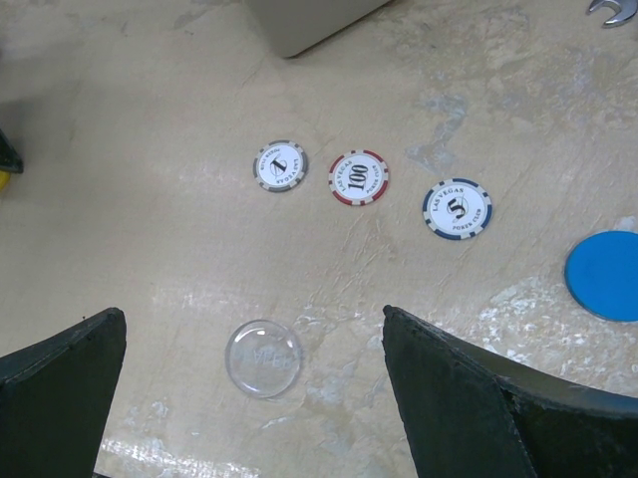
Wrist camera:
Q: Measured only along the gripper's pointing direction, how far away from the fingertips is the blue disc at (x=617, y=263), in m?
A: 0.072
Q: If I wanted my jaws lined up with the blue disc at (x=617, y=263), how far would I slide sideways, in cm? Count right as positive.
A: +20.1
